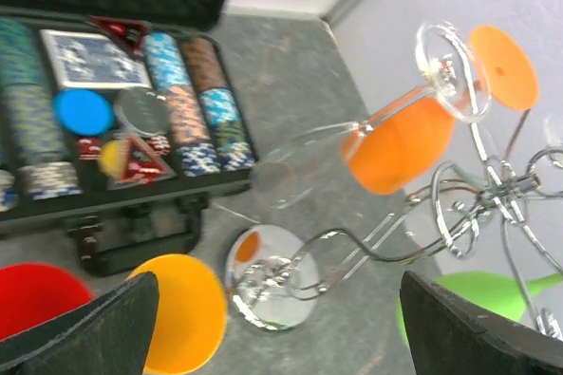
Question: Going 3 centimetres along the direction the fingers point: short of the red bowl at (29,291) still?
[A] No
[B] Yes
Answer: B

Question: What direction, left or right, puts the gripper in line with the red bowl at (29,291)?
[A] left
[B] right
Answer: A

